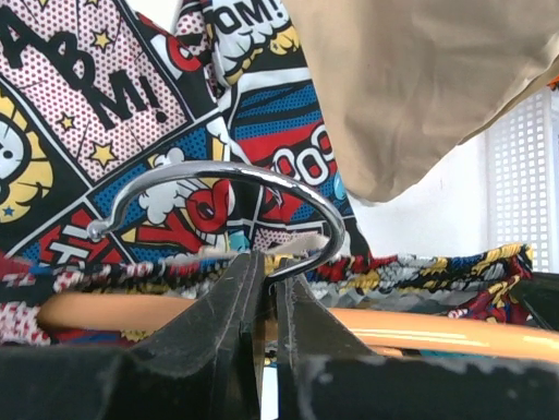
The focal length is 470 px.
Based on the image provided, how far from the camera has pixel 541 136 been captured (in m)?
0.586

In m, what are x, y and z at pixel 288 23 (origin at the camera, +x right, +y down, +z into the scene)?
(0.008, -0.162, 0.412)

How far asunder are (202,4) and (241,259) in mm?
314

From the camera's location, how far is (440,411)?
0.100 feet

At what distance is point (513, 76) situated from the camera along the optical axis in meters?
0.346

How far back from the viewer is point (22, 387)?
0.032 metres

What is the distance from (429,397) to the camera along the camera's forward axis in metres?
0.031

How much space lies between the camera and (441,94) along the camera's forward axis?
39.4 cm

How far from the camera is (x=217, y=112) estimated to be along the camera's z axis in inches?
14.79

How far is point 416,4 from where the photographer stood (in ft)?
1.256

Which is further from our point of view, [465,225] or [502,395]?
[465,225]

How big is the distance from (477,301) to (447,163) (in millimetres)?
331

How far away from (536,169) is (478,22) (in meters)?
0.325

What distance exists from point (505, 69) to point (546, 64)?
27 mm

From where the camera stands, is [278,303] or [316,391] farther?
[278,303]

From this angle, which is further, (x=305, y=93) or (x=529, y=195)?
(x=529, y=195)

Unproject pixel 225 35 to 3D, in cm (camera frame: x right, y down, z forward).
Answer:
(-4.4, -14.1, 38.5)
